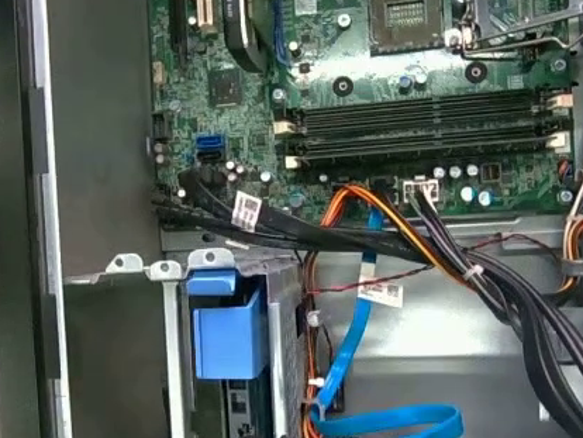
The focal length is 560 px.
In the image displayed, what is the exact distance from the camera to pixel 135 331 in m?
0.32

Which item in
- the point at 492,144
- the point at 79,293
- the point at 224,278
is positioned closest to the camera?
the point at 224,278

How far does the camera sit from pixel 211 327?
20.1cm

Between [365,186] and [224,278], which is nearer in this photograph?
[224,278]

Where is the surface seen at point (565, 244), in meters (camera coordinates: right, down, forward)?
(0.145, 0.014, 0.304)

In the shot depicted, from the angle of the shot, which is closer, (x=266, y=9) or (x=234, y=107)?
(x=266, y=9)

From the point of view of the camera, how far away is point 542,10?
1.048ft

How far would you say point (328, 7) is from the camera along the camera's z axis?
0.34 metres

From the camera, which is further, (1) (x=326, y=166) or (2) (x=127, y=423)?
(1) (x=326, y=166)

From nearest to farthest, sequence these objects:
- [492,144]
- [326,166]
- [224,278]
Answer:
[224,278] < [492,144] < [326,166]

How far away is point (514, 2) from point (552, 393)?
217 mm

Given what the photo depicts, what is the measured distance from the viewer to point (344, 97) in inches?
13.28

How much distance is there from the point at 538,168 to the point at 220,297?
207 millimetres

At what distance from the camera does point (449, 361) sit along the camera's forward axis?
34.1 cm

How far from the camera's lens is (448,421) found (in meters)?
0.19

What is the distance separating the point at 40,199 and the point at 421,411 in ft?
0.55

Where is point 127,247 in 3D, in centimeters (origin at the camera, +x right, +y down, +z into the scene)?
(-9.1, 1.6, 30.6)

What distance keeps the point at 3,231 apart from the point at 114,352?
109 mm

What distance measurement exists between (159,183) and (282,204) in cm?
7.7

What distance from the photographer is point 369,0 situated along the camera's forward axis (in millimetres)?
335

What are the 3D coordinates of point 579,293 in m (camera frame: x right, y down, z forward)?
(0.148, 0.039, 0.293)

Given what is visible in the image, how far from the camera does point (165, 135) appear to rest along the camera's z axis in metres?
0.34

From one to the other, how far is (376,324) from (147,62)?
0.716ft
